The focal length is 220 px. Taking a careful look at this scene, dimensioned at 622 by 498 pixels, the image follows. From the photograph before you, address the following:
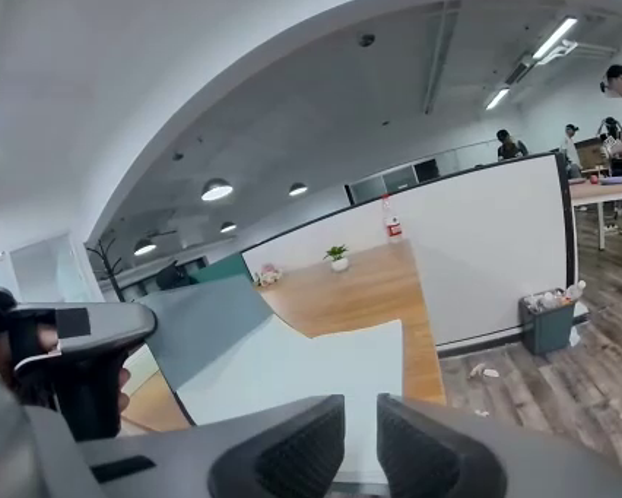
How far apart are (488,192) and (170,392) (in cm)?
126.9

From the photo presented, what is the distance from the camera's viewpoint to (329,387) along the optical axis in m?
0.20

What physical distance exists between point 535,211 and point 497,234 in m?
0.23

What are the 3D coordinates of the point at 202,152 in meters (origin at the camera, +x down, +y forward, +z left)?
(-1.856, 4.138, 2.101)

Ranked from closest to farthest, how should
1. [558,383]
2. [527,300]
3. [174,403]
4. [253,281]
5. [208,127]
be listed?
[174,403], [558,383], [527,300], [253,281], [208,127]

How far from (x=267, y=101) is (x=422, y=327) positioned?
14.221 ft

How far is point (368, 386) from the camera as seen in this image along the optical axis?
177mm

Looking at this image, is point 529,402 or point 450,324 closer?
point 529,402

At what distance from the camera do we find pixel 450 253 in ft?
3.00

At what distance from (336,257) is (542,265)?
103.6cm

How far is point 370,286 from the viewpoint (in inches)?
19.65

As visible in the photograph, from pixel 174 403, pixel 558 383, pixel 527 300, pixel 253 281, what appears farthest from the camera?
pixel 253 281

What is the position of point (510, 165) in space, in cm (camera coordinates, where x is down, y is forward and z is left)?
(-41.9, 73.0, -85.1)

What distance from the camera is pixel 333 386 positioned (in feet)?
0.65

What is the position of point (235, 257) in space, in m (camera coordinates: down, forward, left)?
(0.049, 1.463, 0.492)

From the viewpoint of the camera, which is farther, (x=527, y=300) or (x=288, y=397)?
(x=527, y=300)

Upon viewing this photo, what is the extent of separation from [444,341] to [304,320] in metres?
1.00

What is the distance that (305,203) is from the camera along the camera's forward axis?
6.26 m

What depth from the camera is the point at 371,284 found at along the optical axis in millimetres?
515

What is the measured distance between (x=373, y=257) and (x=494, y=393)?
0.85 meters

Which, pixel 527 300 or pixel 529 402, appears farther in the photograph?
pixel 527 300

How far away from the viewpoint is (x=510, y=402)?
545mm

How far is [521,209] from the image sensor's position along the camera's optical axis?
0.74 metres
